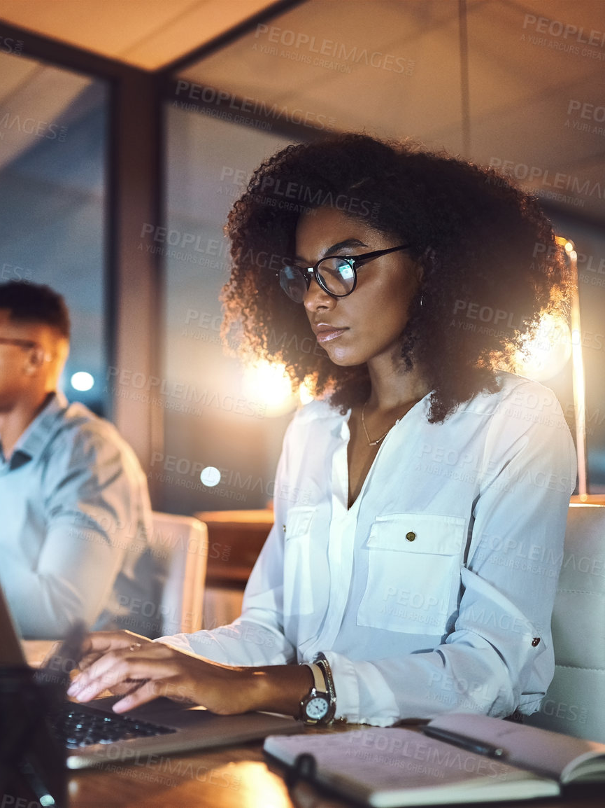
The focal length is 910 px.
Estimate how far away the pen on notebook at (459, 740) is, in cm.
87.3
